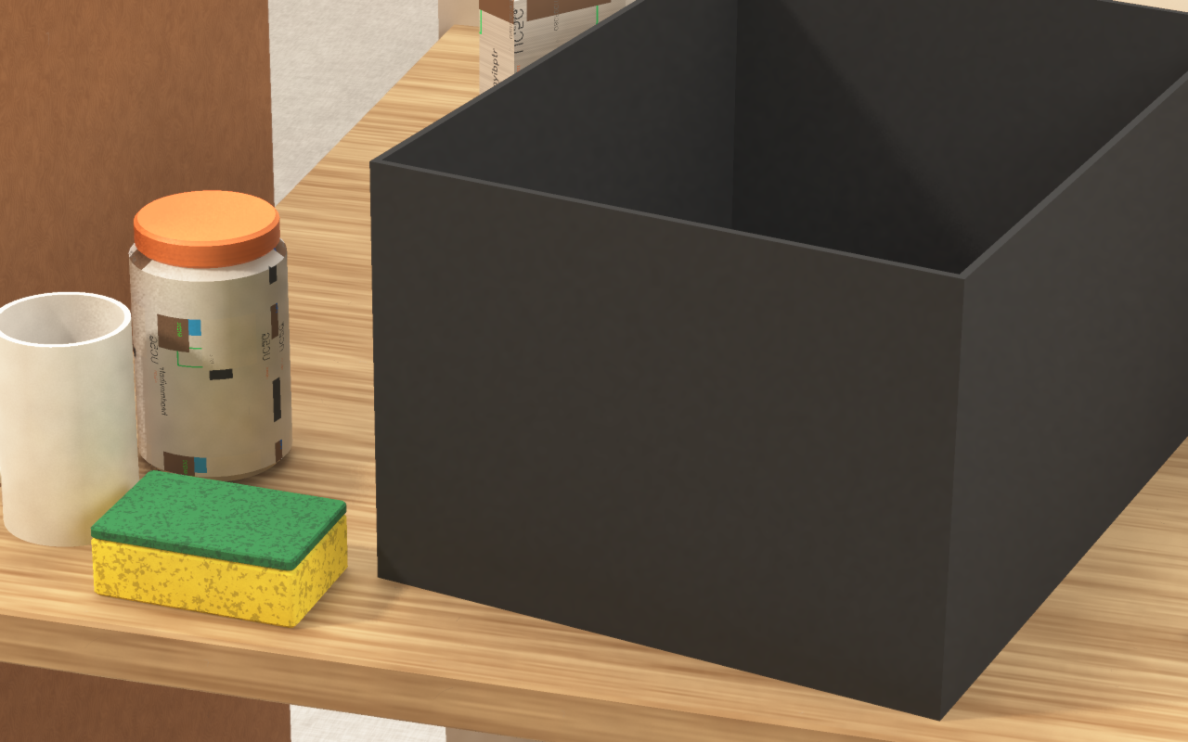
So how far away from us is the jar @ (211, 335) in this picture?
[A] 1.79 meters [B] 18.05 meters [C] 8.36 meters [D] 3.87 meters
[A] 1.79 meters
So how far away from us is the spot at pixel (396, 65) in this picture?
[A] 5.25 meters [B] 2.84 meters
[A] 5.25 meters
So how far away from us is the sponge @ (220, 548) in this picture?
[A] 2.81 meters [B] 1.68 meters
[B] 1.68 meters
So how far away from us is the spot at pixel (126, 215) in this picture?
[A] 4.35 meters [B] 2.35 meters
[B] 2.35 meters
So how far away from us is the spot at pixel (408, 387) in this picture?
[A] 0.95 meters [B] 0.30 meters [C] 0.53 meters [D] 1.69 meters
[D] 1.69 meters
